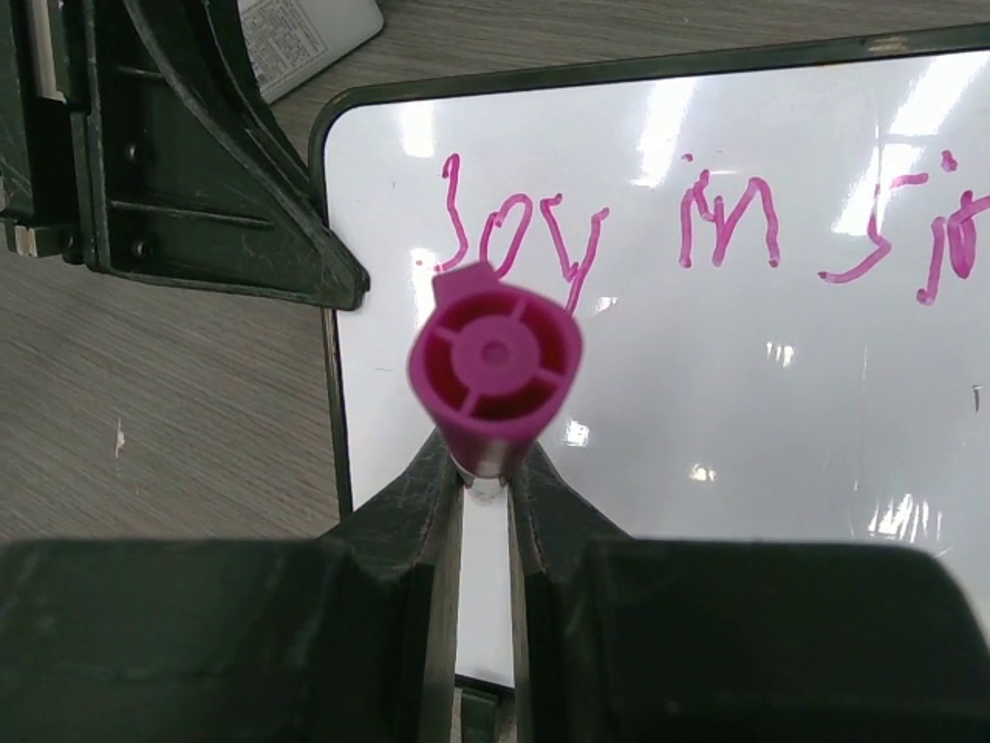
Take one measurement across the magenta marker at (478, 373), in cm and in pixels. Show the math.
True size ≈ 1.7 cm
Edges: (418, 339), (552, 416)
Size in pixels = √((552 − 418)² + (416 − 339)²) = 155 px
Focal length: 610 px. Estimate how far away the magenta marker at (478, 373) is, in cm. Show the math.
Distance = focal length × true size / size in pixels = 610 × 1.7 / 155 = 6.7 cm
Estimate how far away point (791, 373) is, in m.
0.16
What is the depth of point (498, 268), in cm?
18.0
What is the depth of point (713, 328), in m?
0.16
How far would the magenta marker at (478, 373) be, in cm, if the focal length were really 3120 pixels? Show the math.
Distance = focal length × true size / size in pixels = 3120 × 1.7 / 155 = 34.2 cm
